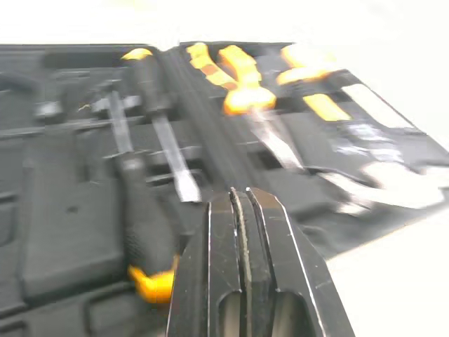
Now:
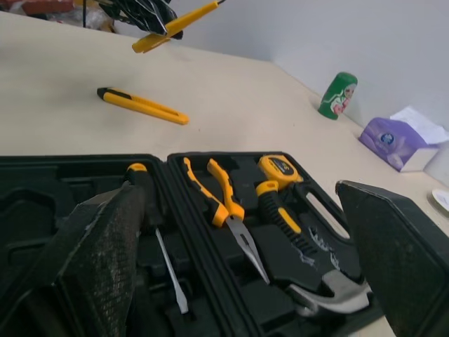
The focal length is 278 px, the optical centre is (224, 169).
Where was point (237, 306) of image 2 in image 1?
hidden
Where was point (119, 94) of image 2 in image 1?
out of view
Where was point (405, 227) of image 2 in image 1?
on the gripper
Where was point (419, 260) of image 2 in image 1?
on the gripper
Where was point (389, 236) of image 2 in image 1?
on the gripper
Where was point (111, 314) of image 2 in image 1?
on the gripper
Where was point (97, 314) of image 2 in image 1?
on the gripper
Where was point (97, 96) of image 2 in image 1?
out of view
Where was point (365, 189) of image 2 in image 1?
on the gripper
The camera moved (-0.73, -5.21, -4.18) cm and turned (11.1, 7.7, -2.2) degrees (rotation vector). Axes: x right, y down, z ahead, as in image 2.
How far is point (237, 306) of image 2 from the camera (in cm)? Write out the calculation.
Same point in image 1: hidden, so can't triangulate
Depth ≈ 19.7 cm
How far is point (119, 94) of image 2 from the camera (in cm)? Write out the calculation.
Same point in image 1: out of view, so can't triangulate
Depth ≈ 42.6 cm
